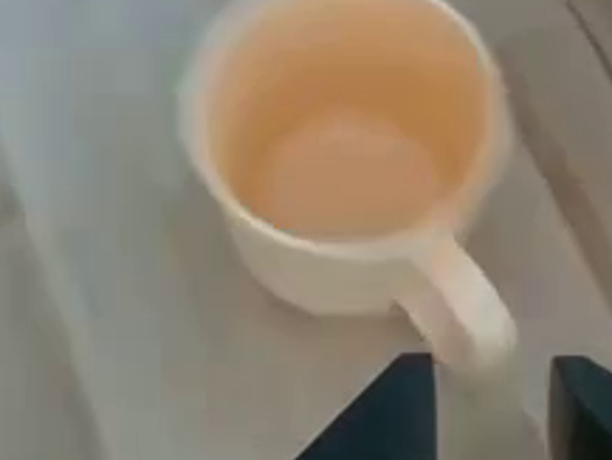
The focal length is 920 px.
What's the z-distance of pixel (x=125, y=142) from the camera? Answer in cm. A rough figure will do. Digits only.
35
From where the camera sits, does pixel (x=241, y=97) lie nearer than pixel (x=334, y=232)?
yep
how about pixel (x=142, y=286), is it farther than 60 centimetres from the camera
nope
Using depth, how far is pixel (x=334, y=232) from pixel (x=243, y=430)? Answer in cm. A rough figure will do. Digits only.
8
